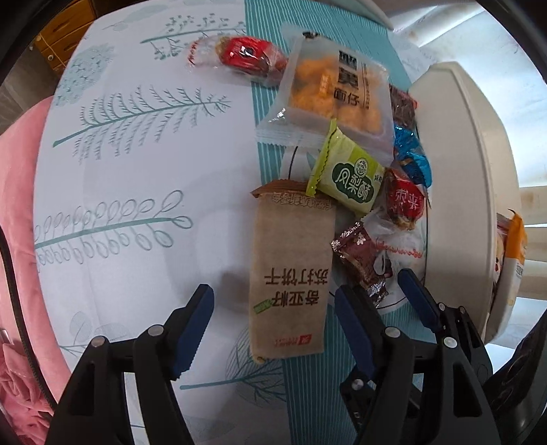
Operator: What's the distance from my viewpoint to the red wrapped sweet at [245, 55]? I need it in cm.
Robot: Roughly 14.4 centimeters
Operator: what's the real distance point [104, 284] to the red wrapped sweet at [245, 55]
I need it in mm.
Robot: Roughly 211 millimeters
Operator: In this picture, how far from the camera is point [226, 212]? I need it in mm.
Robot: Roughly 137 millimeters
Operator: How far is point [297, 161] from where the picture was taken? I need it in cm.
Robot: Roughly 15.4 centimeters
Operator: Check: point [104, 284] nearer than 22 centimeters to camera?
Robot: Yes
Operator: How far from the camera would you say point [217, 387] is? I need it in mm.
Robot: Roughly 125 millimeters
